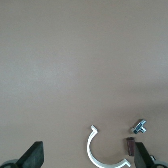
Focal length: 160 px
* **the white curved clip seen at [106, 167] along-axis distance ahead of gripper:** 37 cm.
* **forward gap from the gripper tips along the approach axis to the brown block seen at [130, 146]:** 37 cm.
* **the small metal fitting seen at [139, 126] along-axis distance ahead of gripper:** 37 cm.
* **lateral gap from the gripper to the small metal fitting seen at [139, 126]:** Right 16 cm.
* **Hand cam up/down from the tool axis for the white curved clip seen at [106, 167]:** Down.
